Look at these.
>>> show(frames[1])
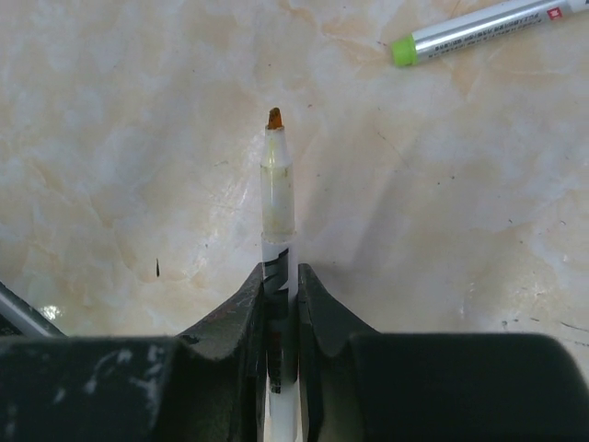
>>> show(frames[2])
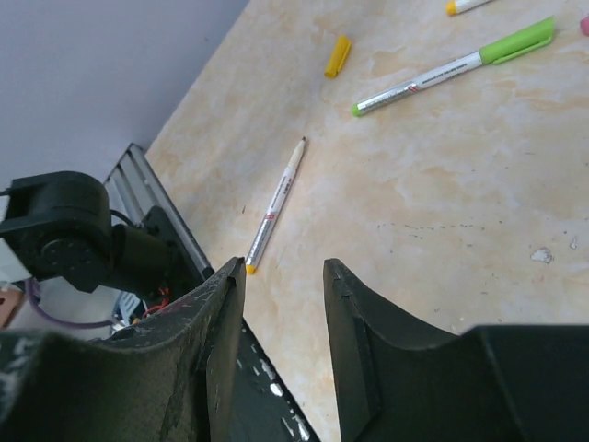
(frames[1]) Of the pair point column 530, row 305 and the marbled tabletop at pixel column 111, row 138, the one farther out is the marbled tabletop at pixel column 111, row 138.
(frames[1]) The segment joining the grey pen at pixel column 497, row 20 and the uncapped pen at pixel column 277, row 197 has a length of 9.8cm.
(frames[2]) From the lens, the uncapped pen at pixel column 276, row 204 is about 31.7cm away.
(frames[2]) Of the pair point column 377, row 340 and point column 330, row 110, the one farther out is point column 330, row 110.
